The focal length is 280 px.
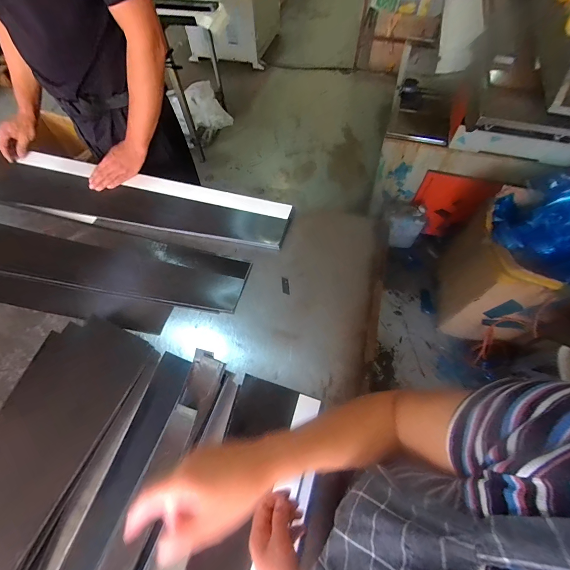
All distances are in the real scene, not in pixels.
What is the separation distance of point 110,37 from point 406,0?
6.332ft

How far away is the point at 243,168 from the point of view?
6.270 feet

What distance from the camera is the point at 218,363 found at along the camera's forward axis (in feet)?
1.842

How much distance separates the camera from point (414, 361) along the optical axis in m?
1.286

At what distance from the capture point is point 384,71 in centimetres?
188.6

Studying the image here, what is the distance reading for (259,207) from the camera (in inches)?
30.94

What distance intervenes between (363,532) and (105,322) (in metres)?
0.620

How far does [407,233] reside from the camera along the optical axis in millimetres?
1380

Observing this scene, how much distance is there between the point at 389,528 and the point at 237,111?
2292mm

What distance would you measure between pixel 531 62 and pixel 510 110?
18.9cm

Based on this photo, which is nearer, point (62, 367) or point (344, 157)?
point (62, 367)

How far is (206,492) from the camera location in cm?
26.6

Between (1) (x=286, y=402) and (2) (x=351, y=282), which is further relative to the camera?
(2) (x=351, y=282)

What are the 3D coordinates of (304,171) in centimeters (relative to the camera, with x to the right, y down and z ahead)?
(12.1, -70.5, 176.1)

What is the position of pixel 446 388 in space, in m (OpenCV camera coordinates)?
(0.696, 0.443, 1.222)

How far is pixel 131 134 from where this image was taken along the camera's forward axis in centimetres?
76.9

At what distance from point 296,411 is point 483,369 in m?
1.017

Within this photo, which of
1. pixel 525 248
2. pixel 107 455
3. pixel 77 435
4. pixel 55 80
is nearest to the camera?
pixel 107 455

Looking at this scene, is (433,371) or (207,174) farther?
(207,174)

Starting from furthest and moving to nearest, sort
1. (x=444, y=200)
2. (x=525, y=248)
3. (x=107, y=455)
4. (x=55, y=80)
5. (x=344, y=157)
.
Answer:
1. (x=344, y=157)
2. (x=444, y=200)
3. (x=525, y=248)
4. (x=55, y=80)
5. (x=107, y=455)

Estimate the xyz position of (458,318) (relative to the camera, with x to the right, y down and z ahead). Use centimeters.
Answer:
(73.9, 14.1, 120.7)

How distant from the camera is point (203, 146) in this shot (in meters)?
1.959

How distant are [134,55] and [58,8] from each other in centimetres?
13.7
